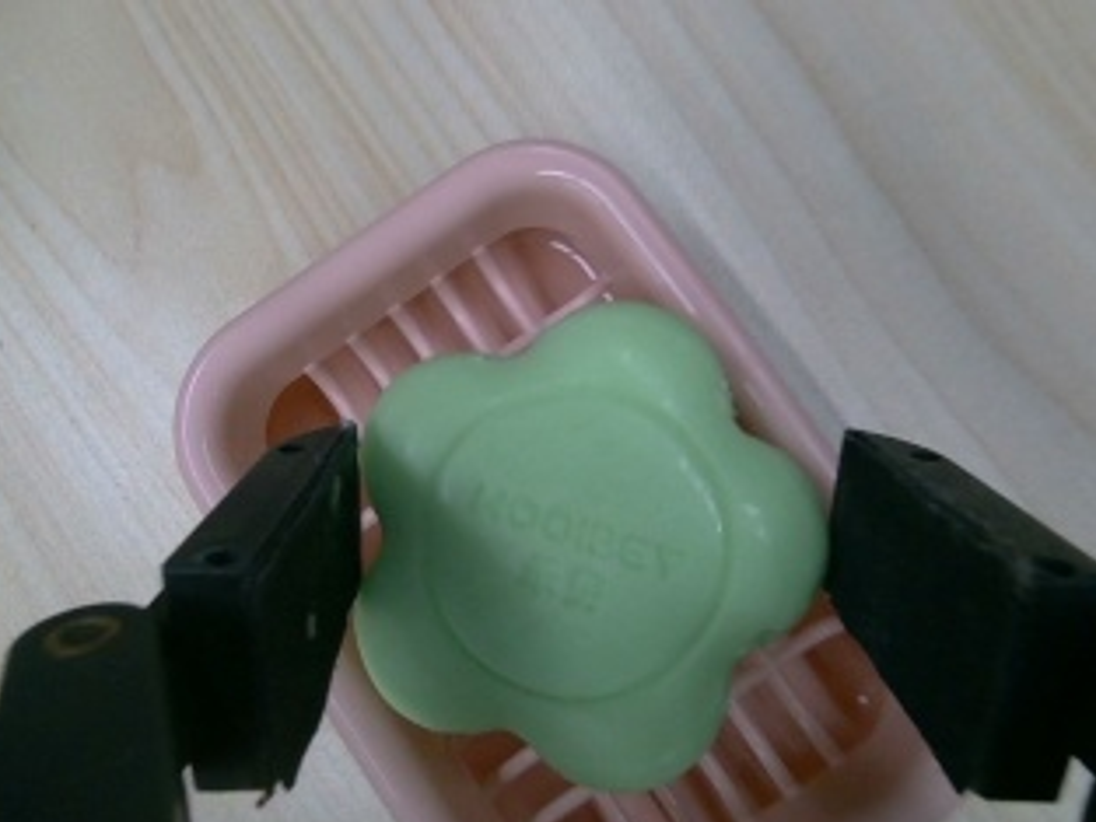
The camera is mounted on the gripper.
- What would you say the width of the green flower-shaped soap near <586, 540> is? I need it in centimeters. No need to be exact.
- 6 cm.
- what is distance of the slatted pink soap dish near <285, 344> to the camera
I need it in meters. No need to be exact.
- 0.12 m.
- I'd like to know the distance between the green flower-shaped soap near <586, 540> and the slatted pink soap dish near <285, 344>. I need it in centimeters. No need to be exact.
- 6 cm.
